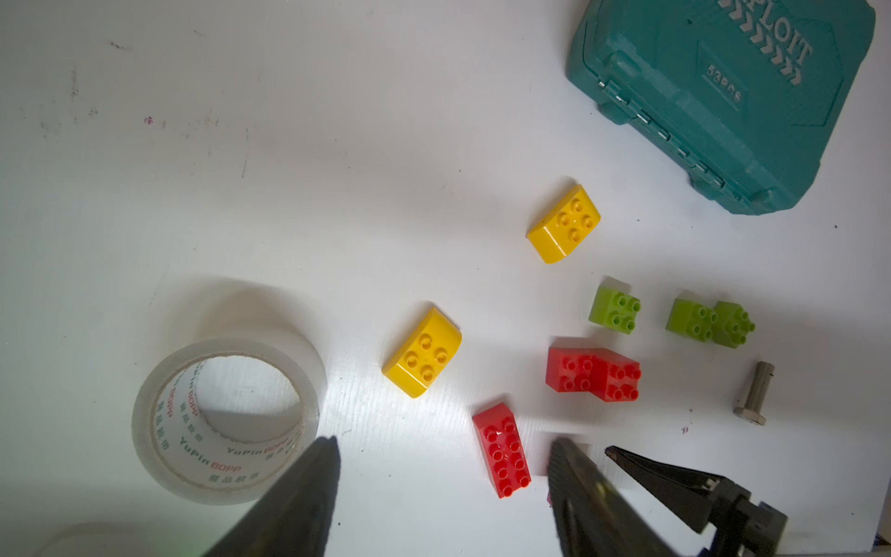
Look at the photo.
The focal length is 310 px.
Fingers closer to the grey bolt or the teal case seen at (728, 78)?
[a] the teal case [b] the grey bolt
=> a
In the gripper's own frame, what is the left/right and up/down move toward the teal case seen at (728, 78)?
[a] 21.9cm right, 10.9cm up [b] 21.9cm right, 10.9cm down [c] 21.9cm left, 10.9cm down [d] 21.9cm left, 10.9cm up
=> a
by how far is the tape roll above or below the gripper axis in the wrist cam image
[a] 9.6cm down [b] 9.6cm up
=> a
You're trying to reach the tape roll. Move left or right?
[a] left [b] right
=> a
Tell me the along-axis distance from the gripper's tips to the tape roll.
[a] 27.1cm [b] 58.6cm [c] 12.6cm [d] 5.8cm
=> d
